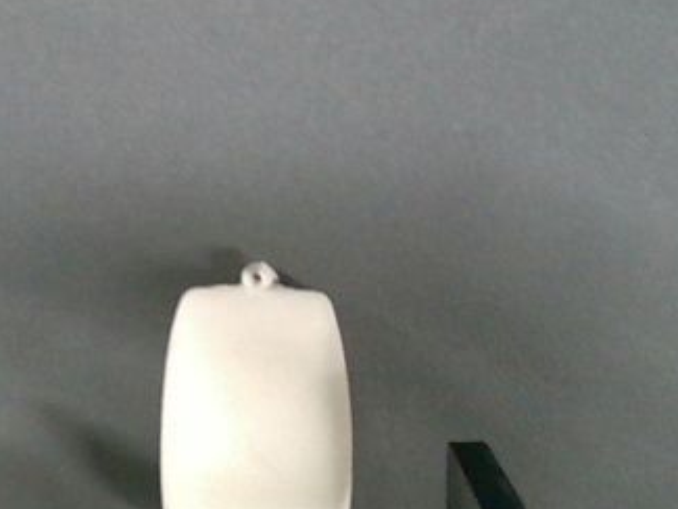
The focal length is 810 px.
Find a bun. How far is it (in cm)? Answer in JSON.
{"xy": [253, 439], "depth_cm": 14.4}
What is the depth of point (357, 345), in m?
0.18
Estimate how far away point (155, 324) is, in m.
0.18
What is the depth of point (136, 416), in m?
0.19
